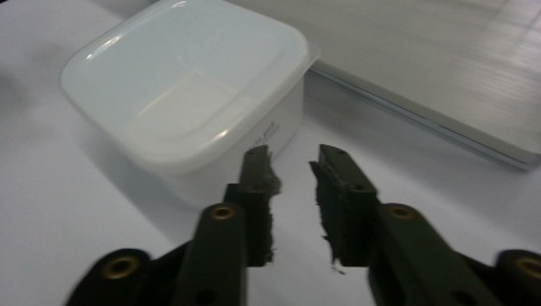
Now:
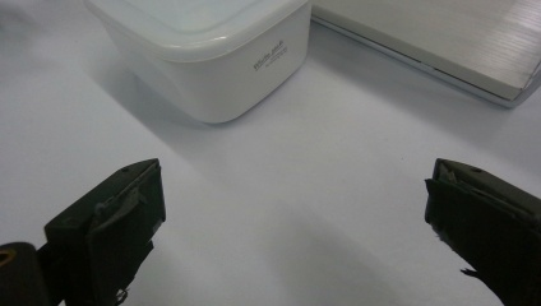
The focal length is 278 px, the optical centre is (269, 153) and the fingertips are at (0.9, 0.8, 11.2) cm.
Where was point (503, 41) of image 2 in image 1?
[513, 92]
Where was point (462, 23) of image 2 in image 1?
[467, 71]
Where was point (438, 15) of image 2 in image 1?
[441, 62]
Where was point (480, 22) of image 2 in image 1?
[487, 68]
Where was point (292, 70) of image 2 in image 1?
[288, 138]
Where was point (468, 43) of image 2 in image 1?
[476, 97]
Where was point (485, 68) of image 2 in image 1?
[496, 127]
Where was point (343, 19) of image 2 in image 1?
[341, 72]
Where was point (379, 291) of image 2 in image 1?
out of view
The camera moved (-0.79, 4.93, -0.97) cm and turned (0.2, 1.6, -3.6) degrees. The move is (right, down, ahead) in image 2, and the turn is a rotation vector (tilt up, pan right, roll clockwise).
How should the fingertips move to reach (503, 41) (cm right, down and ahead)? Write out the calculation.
Same point in image 1: (513, 92)
Lens distortion: small
Corrected for the turn = (513, 92) rotated by (-0.2, -1.6, 3.6) degrees = (503, 109)
Shift in y = 109 - 41 = 68 px
Pixels from centre = 109 - 153 = -44 px
Depth = (focal length · move down - pixels from centre · move ahead) / shift = (278 · 4.93 - (-44) · (-0.97)) / 68 = (1370.54 - 42.68) / 68 = 1327.86 / 68 = 19.5 cm
Right of the camera ≈ 16.6 cm
Down from the camera ≈ -8.0 cm
Offset = (right, down, depth) - fingertips = (16.6, -8.0, 19.5) - (0.9, 0.8, 11.2) = (15.7, -8.8, 8.3) cm
Would closing now pinch that exact spot? no
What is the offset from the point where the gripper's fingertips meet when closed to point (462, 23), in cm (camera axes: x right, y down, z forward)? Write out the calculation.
Same point in image 1: (467, 71)
Lens distortion: small
Corrected for the turn = (467, 71) rotated by (-0.2, -1.6, 3.6) degrees = (460, 86)
Shift in y = 86 - 23 = 63 px
Pixels from centre = 86 - 153 = -67 px
Depth = (focal length · move down - pixels from centre · move ahead) / shift = (278 · 4.93 - (-67) · (-0.97)) / 63 = (1370.54 - 64.99) / 63 = 1305.55 / 63 = 20.7 cm
Right of the camera ≈ 14.6 cm
Down from the camera ≈ -9.8 cm
Offset = (right, down, depth) - fingertips = (14.6, -9.8, 20.7) - (0.9, 0.8, 11.2) = (13.7, -10.6, 9.5) cm
Would closing now pinch that exact spot? no
